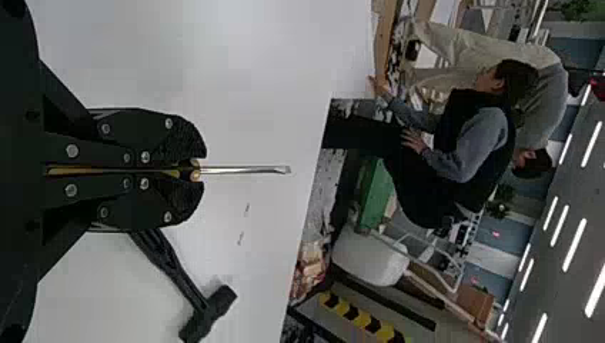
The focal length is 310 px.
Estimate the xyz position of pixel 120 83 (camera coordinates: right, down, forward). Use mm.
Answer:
(-128, -61, 216)

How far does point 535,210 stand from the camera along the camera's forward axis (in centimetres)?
1021.3

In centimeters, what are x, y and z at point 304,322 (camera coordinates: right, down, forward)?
(1.1, 87.3, 176.9)

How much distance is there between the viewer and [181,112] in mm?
261

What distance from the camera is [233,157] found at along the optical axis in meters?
0.325

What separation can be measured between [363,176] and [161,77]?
2.388 meters

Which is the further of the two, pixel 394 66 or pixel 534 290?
pixel 534 290

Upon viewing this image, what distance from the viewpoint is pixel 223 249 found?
1.154 ft

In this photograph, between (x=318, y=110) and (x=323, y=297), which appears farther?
(x=323, y=297)

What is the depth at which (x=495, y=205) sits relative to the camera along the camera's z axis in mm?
10786

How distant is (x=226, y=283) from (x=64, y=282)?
0.180m

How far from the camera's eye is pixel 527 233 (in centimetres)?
1001.0

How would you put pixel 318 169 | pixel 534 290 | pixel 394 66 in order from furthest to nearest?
pixel 534 290, pixel 394 66, pixel 318 169

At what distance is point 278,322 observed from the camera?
514mm

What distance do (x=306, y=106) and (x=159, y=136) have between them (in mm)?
273

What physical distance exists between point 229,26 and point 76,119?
0.192m

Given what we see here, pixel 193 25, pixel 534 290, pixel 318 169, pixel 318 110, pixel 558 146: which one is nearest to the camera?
pixel 193 25

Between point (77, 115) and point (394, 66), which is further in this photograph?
point (394, 66)

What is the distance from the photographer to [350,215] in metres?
2.572

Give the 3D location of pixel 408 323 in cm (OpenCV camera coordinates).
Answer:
(80.7, 116.9, 234.1)

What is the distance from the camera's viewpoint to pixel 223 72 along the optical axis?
0.282 metres

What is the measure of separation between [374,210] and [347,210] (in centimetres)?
21.9

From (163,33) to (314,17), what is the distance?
19.6cm
